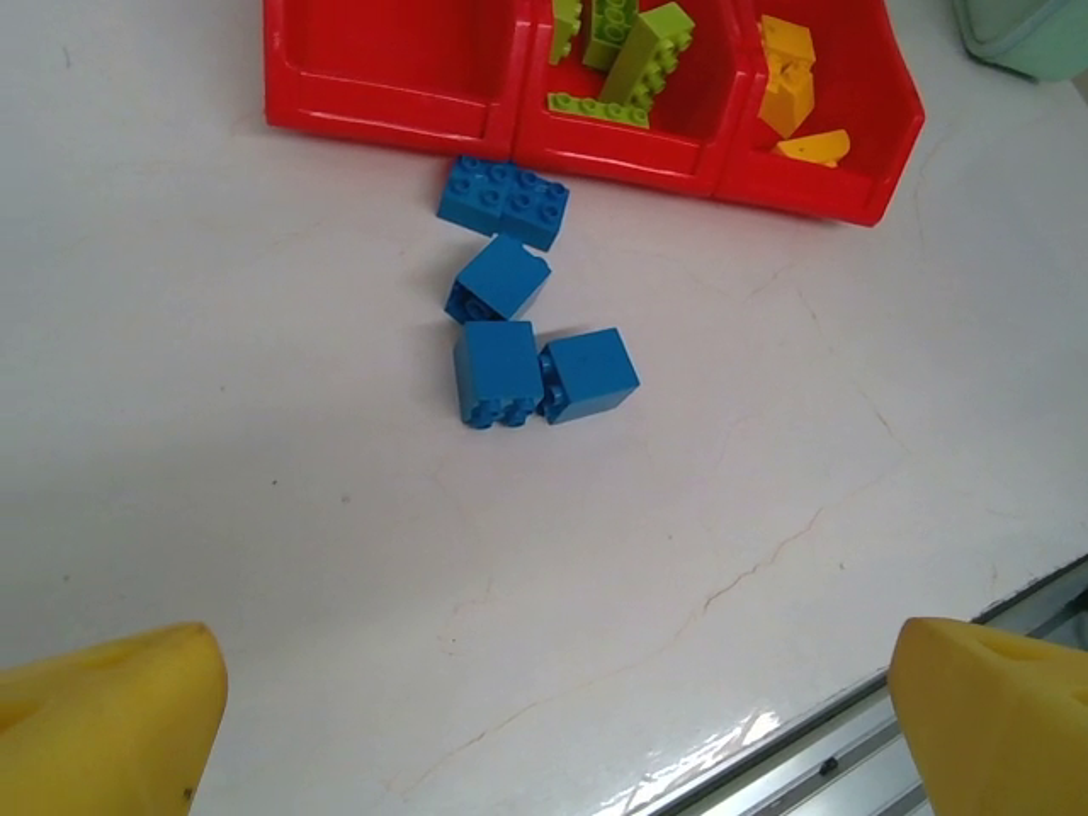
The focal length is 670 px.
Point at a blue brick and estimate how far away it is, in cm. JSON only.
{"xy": [587, 369], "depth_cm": 31.2}
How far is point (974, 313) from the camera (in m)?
0.462
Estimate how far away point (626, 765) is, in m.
0.284
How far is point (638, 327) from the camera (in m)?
0.368
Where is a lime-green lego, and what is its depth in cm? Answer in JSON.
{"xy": [609, 29], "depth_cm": 41.8}
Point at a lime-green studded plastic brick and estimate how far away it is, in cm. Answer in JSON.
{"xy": [658, 38], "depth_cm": 36.1}
